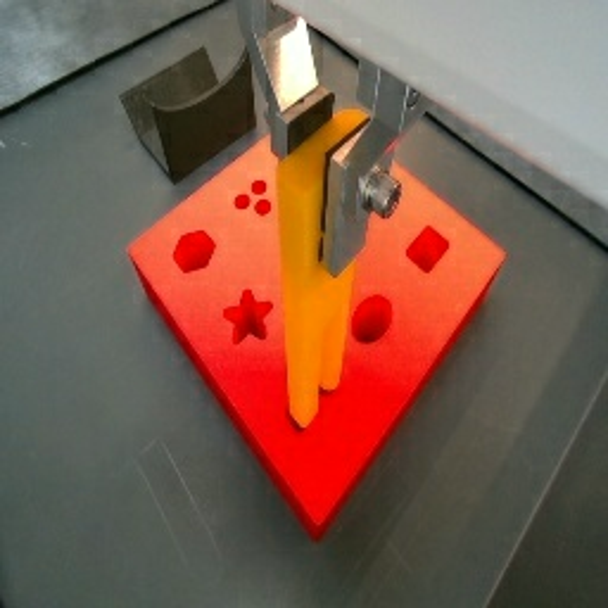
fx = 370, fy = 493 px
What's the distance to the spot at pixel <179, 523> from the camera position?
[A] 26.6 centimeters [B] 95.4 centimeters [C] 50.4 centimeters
A
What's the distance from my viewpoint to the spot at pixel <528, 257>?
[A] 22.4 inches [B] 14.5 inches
B
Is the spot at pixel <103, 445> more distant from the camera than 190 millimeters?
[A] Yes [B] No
A
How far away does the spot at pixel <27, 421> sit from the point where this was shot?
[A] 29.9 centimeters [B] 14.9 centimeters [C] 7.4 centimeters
A
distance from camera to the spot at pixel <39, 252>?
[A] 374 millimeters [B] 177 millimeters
A
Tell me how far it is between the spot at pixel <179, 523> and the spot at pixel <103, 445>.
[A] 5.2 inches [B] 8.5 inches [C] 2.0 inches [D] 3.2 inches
D
